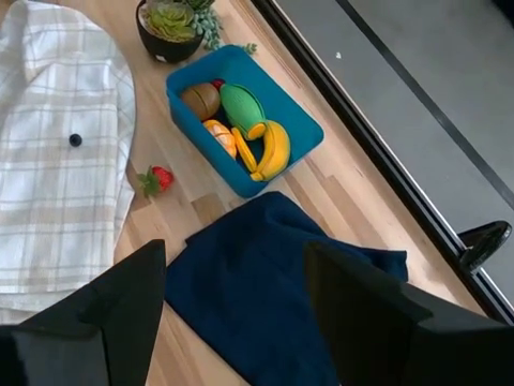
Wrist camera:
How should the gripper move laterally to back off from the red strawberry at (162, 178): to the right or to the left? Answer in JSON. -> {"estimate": "right"}
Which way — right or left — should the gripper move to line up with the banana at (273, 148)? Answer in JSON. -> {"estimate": "right"}
